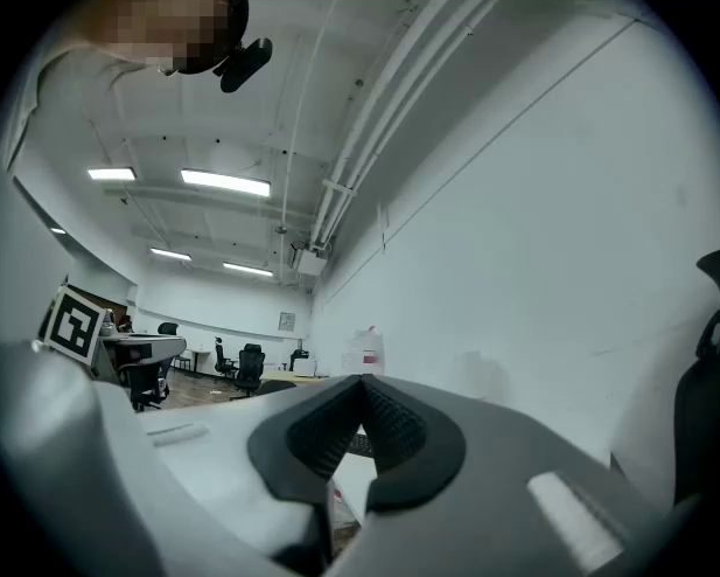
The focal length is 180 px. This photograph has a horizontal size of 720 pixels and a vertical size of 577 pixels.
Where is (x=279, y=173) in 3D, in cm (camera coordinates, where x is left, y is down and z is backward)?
(131.7, -186.6, -242.6)

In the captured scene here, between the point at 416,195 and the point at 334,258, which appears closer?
the point at 416,195

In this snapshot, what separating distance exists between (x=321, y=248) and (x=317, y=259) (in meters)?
0.576

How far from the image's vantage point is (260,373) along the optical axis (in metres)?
3.245

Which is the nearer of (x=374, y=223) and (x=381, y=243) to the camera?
(x=381, y=243)

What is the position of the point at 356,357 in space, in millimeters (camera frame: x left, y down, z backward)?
(28, 539, -1321)

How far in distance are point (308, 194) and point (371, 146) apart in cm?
193.9

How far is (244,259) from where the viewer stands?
13.835ft

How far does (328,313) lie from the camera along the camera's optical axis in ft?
11.120

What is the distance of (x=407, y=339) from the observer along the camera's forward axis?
1153 millimetres

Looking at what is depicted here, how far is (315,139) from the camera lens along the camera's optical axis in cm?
194.2

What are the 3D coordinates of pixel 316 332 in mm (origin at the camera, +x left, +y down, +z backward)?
(1063, 1081, -4229)

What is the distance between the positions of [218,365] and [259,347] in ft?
5.743

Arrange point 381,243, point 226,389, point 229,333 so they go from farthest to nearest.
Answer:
point 229,333 → point 226,389 → point 381,243

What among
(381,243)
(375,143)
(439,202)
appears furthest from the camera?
(381,243)

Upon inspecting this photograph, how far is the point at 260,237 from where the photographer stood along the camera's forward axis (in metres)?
3.711

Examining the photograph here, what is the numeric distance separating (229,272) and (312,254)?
11.083 feet

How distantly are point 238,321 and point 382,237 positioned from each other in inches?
197.55

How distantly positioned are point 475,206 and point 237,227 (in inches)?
169.55

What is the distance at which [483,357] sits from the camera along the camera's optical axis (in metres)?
0.649

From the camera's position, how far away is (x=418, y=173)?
4.549 feet

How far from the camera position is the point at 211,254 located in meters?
3.803
